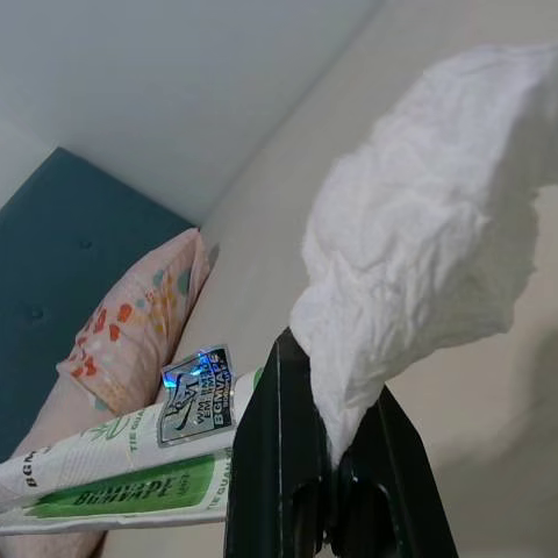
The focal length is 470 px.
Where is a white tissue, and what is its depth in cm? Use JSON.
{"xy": [422, 229], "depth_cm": 6.7}
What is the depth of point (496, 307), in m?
0.073
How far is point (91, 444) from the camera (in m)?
0.140
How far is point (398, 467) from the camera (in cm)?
6.7
